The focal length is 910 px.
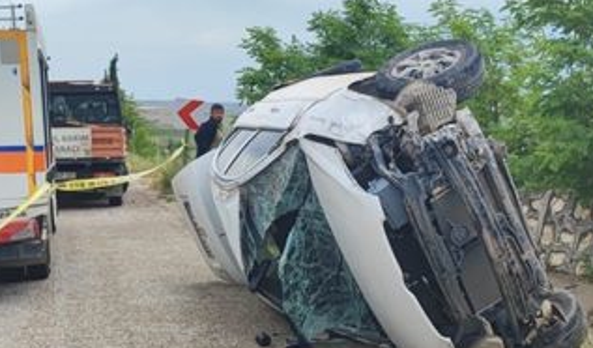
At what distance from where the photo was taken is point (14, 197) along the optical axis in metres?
8.89

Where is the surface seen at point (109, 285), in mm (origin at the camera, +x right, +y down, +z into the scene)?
(-1930, 1149, 9334)

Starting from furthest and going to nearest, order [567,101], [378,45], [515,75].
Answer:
[378,45] > [515,75] > [567,101]

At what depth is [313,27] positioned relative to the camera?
16578 millimetres

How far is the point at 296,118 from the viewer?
612 cm

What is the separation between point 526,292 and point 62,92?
16.3m

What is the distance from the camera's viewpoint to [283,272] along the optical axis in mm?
5828

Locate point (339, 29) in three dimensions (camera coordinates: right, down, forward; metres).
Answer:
(0.75, -2.52, 16.12)

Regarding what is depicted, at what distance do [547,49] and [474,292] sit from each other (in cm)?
522

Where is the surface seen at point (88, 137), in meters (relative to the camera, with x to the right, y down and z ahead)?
(-4.41, -0.77, 19.37)

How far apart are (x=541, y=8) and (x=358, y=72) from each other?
3475 millimetres

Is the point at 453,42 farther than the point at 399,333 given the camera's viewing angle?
Yes

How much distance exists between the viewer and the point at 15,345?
268 inches

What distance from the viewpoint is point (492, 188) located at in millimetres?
5522

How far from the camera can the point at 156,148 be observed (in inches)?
1434

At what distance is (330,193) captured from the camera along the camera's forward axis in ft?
17.5

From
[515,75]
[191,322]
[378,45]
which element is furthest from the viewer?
[378,45]

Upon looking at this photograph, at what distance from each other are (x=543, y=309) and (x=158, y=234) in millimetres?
8759

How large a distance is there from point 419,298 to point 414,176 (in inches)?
28.5

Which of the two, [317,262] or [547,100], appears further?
[547,100]

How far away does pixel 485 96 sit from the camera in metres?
13.2

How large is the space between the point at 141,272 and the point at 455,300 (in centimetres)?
563

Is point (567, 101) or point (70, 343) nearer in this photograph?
point (70, 343)
